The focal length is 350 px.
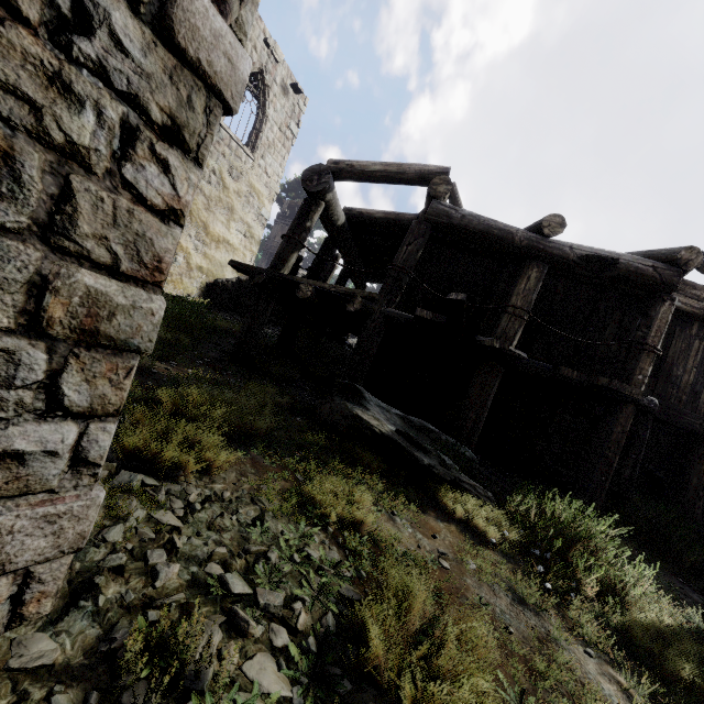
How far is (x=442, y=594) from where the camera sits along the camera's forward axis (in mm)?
2873

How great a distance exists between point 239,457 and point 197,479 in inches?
25.7

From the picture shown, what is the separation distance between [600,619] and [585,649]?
2.71ft

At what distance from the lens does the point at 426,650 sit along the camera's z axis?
84.6 inches

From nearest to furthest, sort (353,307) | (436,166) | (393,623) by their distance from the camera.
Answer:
(393,623)
(353,307)
(436,166)

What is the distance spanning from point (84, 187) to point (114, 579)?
1986 millimetres

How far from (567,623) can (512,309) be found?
4650 millimetres

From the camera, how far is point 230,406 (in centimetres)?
435

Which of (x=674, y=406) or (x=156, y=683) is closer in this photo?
(x=156, y=683)

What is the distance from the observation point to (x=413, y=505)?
4.30 metres

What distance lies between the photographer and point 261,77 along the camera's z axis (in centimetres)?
1395

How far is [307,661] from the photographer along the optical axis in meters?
1.91

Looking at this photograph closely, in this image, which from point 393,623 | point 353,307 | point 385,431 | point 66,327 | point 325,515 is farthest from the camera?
point 353,307

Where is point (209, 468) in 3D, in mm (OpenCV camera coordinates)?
(-1306, 1064, 3227)

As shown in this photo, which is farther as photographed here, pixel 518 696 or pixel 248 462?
pixel 248 462

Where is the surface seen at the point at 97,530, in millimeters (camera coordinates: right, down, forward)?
(-1571, 1103, 2172)

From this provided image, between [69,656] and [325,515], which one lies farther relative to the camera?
[325,515]

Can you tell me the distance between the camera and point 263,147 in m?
14.9

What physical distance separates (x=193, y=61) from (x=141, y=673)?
2724 millimetres

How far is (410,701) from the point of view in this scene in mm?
1785

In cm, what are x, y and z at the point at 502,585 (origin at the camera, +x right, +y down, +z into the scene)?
(146, 227, 342)

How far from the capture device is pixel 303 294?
6.59 meters

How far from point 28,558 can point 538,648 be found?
352 cm
